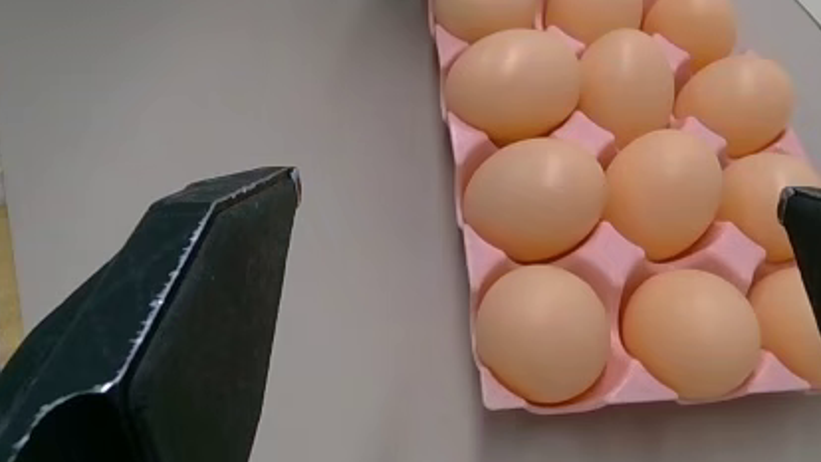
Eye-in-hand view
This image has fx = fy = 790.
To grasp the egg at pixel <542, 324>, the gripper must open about 4.0 cm.
